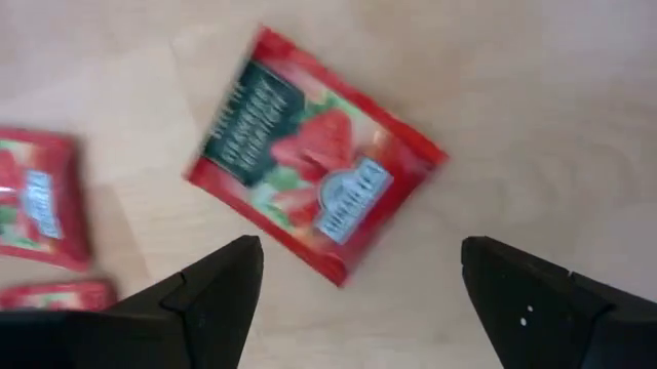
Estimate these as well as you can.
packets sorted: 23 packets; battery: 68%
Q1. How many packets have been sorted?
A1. 23 packets

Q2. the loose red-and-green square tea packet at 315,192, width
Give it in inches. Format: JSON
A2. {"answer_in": 2.9}

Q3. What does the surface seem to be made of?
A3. It seems to be made of light-colored wood or a wood-look laminate.

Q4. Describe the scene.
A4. A red packet with a dark green panel and pictures of red fruit lies on a pale, wood-like surface between two black gripper fingers. Two similar red packets are partly visible at the left edge. The image is somewhat blurry.

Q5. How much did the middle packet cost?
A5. I can't tell its price from the photo.

